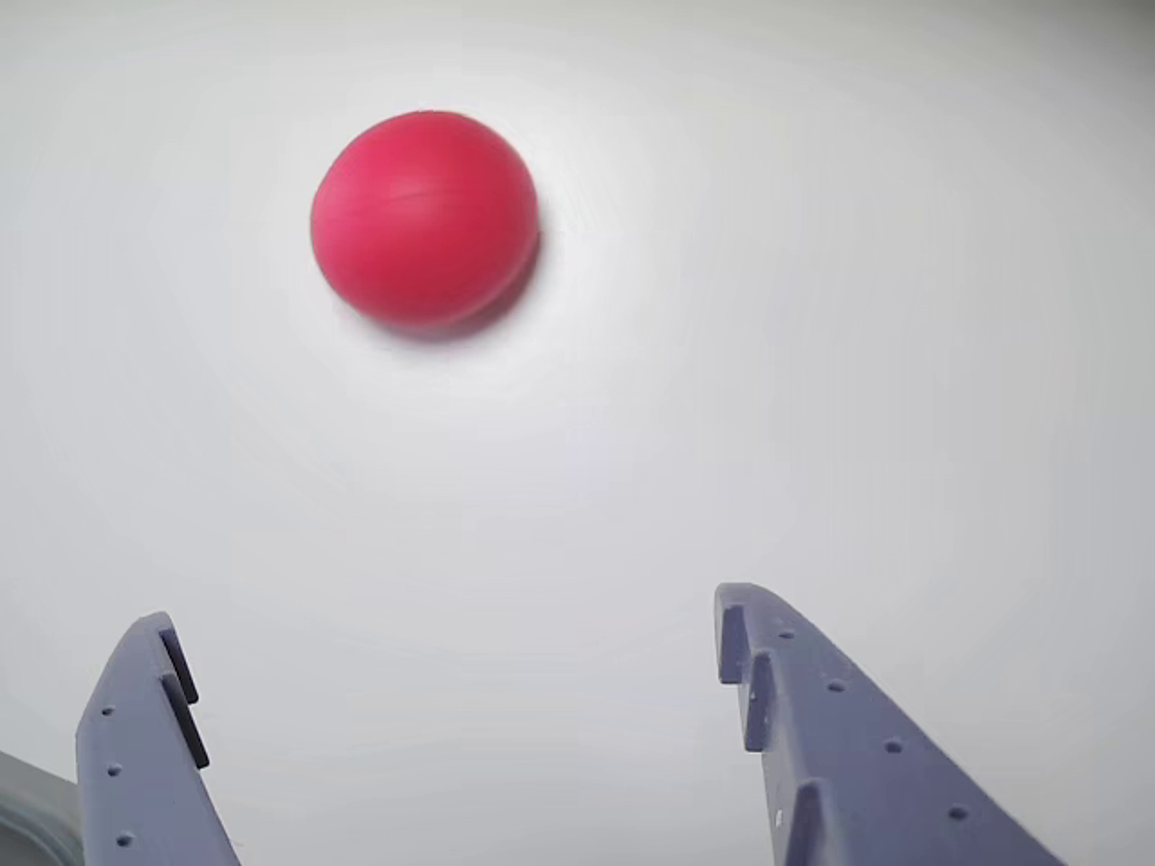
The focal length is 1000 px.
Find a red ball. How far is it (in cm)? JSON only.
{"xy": [426, 217], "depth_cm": 22.4}
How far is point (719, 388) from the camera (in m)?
0.279
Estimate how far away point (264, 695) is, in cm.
27.0
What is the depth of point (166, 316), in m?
0.278
